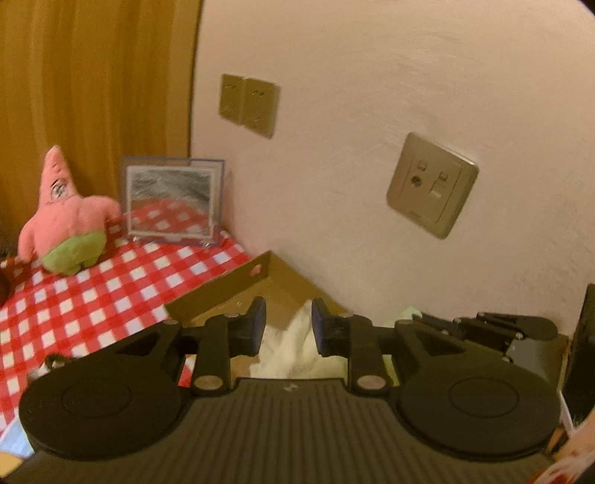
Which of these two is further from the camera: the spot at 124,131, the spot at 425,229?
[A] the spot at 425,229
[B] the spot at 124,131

[B]

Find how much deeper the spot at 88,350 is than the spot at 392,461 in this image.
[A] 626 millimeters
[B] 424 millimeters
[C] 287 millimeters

[C]

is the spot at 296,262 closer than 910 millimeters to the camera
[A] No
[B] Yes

[B]

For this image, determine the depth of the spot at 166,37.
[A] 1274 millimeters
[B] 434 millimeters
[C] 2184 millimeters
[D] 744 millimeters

[B]

